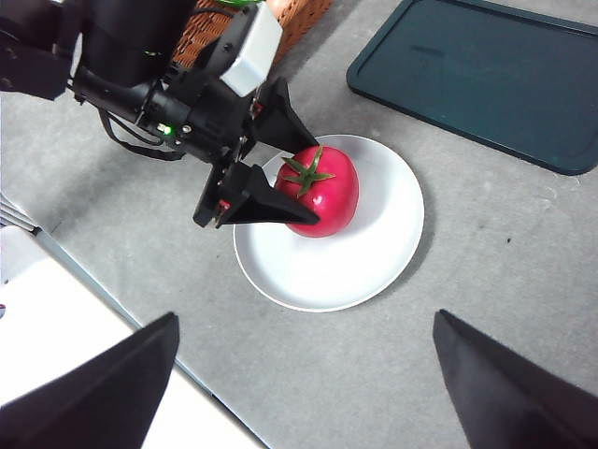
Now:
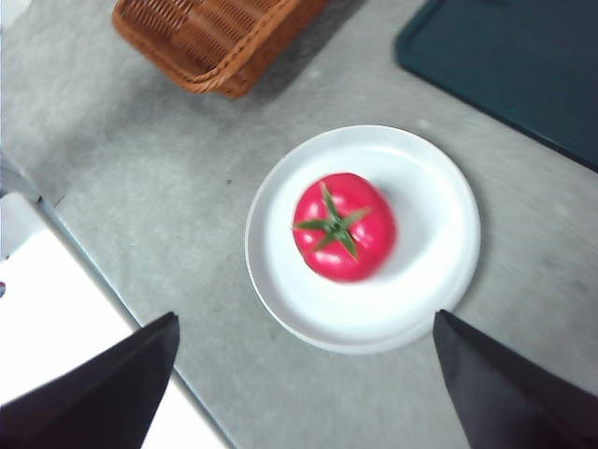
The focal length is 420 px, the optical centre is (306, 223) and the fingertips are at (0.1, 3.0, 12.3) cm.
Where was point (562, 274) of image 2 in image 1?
[493, 232]
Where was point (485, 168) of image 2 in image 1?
[426, 161]
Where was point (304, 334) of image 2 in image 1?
[290, 305]
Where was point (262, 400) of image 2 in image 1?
[256, 370]
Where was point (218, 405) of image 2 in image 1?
[216, 381]
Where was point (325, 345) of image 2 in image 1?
[309, 310]
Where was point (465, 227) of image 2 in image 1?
[412, 203]
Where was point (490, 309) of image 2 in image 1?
[439, 265]
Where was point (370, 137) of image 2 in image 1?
[333, 142]
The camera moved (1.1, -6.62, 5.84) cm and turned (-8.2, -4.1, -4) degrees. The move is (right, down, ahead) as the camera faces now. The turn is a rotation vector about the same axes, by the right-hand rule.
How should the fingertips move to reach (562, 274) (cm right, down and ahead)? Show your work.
Match in image 1: (493, 232)
Lens distortion: small
With the camera's turn undone = (493, 232) rotated by (8.2, 4.1, 4) degrees = (532, 186)
Disparity in y = 186 - 274 = -88 px
Pixels from centre = 186 - 223 = -37 px
Depth = (focal length · move down - pixels from centre · move ahead) / disparity = (420 · (-6.62) - (-37) · 5.84) / (-88) = (-2780.4 - (-216.08)) / (-88) = -2564.32 / (-88) = 29.1 cm
Right of the camera = (x - centre x) · depth / focal length = (562 - 306) · 29.1 / 420 = 17.7 cm
Down from the camera = (y - centre y) · depth / focal length = (274 - 223) · 29.1 / 420 = 3.5 cm
From the fingertips = (right, down, depth) - fingertips = (17.7, 3.5, 29.1) - (0.1, 3.0, 12.3) = (17.6, 0.5, 16.8) cm
Between the fingers? no
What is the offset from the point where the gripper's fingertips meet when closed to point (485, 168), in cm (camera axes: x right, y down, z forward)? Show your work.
Match in image 1: (426, 161)
Lens distortion: small
With the camera's turn undone = (426, 161) rotated by (8.2, 4.1, 4) degrees = (470, 106)
Disparity in y = 106 - 168 = -62 px
Pixels from centre = 106 - 223 = -117 px
Depth = (focal length · move down - pixels from centre · move ahead) / disparity = (420 · (-6.62) - (-117) · 5.84) / (-62) = (-2780.4 - (-683.28)) / (-62) = -2097.12 / (-62) = 33.8 cm
Right of the camera ≈ 14.3 cm
Down from the camera ≈ -4.4 cm
From the fingertips = (right, down, depth) - fingertips = (14.3, -4.4, 33.8) - (0.1, 3.0, 12.3) = (14.2, -7.4, 21.5) cm
Between the fingers? no
